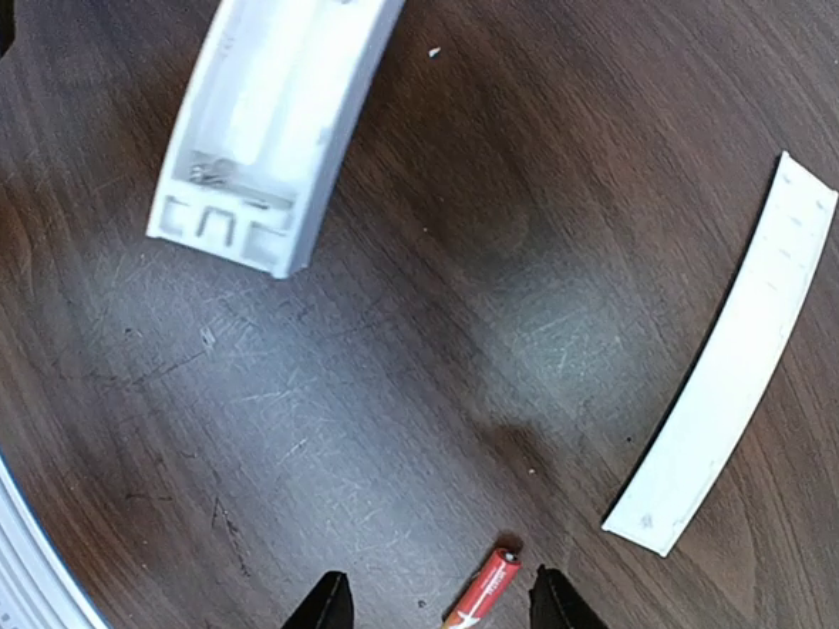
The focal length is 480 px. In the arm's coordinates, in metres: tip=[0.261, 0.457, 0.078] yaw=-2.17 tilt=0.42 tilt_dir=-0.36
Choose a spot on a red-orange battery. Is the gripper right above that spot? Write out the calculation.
Red-orange battery: pixel (494, 577)
Where the gripper would land: (461, 499)
Offset right in the picture ≈ 0.011 m
Offset up in the picture ≈ -0.027 m
Picture right, in the arm's axes = (cos(yaw), sin(yaw)) = (cos(-2.17), sin(-2.17)) = (-0.564, -0.826)
Picture up, in the arm's axes = (-sin(yaw), cos(yaw)) = (0.826, -0.564)
Move = offset right × picture right + offset up × picture up = 0.011 × (-0.564, -0.826) + (-0.027) × (0.826, -0.564) = (-0.029, 0.006) m
New position = tip + move = (0.261, 0.457) + (-0.029, 0.006) = (0.232, 0.463) m
Length of the move = √((-0.029)² + 0.006²) = 0.030 m
Lined up (within 0.02 m)? 0.030 ≥ 0.02, so no
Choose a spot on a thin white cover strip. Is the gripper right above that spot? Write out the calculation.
Thin white cover strip: pixel (700, 434)
Where the gripper would land: (461, 499)
Offset right in the picture ≈ 0.083 m
Offset up in the picture ≈ 0.019 m
Picture right, in the arm's axes = (cos(yaw), sin(yaw)) = (cos(-2.17), sin(-2.17)) = (-0.564, -0.826)
Picture up, in the arm's axes = (-sin(yaw), cos(yaw)) = (0.826, -0.564)
Move = offset right × picture right + offset up × picture up = 0.083 × (-0.564, -0.826) + 0.019 × (0.826, -0.564) = (-0.031, -0.079) m
New position = tip + move = (0.261, 0.457) + (-0.031, -0.079) = (0.230, 0.378) m
Length of the move = √((-0.031)² + (-0.079)²) = 0.085 m
Lined up (within 0.02 m)? 0.085 ≥ 0.02, so no
